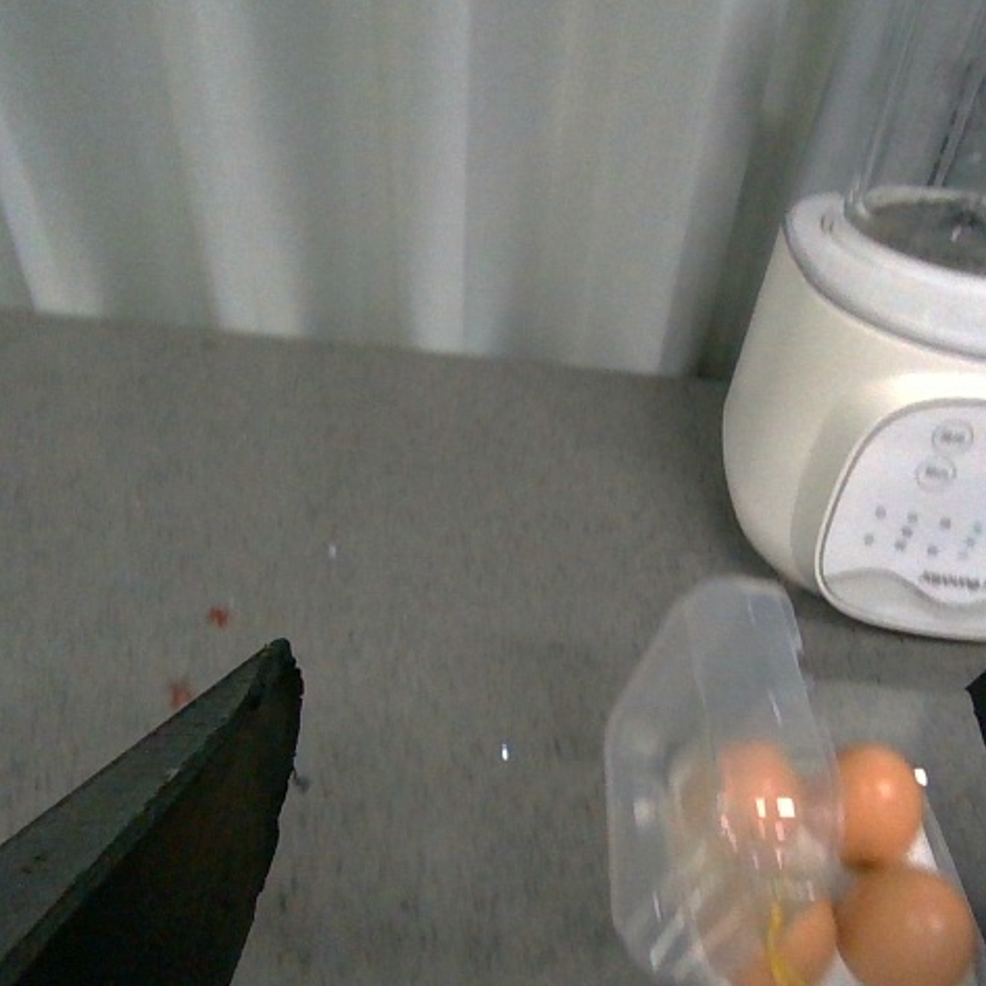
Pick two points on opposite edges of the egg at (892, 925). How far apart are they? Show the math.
Physical size ≈ 4.1 cm
Edges: (839, 925), (974, 925)
Size in the image = 974 − 839 = 135 px
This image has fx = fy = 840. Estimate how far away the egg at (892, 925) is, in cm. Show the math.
Depth = focal length × physical size / size in the image = 840 × 4.1 / 135 = 25.5 cm
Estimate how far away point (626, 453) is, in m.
0.566
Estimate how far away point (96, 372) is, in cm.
57.2
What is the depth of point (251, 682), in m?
0.088
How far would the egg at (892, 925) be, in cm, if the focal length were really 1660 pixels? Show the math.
Depth = focal length × physical size / size in the image = 1660 × 4.1 / 135 = 50.4 cm
